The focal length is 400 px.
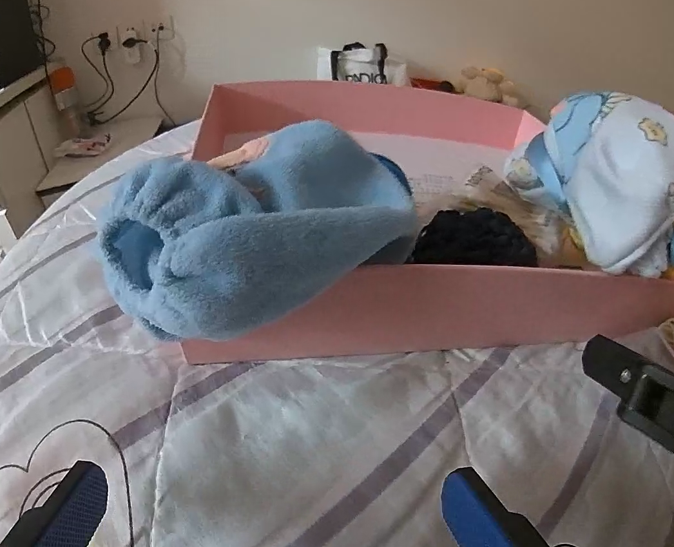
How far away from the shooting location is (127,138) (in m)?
1.05

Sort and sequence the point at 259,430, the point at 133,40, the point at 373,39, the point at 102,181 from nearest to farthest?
the point at 259,430 < the point at 102,181 < the point at 133,40 < the point at 373,39

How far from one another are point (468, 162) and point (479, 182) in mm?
113

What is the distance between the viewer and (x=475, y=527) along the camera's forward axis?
3.21 inches

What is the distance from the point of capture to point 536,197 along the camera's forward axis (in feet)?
0.73

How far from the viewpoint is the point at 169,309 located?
0.335 ft

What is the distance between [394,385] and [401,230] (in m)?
0.06

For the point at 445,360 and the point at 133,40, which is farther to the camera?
the point at 133,40

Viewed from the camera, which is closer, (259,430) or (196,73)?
(259,430)

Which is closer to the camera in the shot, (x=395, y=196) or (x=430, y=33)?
(x=395, y=196)

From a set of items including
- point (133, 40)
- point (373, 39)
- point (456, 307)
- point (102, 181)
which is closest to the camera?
point (456, 307)

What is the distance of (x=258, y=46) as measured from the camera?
1.14 meters

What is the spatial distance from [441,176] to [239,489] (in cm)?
25.9

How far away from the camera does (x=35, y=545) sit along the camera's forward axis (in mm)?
49

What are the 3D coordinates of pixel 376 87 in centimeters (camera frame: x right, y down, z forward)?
(3.9, -16.5, 33.0)

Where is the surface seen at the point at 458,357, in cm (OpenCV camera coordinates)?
(5.3, 3.4, 16.6)

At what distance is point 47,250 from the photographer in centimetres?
19.5

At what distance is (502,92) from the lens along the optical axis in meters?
1.19

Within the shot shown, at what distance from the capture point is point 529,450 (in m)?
0.13

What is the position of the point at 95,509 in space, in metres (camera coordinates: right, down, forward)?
(-0.063, 0.060, 0.078)

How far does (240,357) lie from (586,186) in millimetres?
169

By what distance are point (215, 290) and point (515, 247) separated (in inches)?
5.51

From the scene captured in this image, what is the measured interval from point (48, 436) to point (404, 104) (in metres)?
0.36
